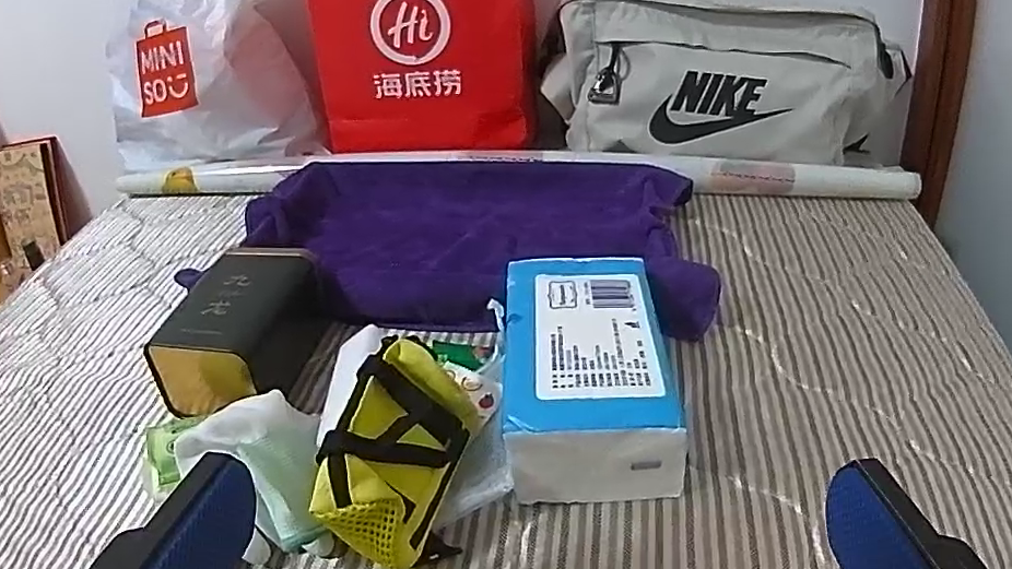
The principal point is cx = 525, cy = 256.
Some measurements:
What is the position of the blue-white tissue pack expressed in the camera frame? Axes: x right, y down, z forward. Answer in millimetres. (24, 62, 324)
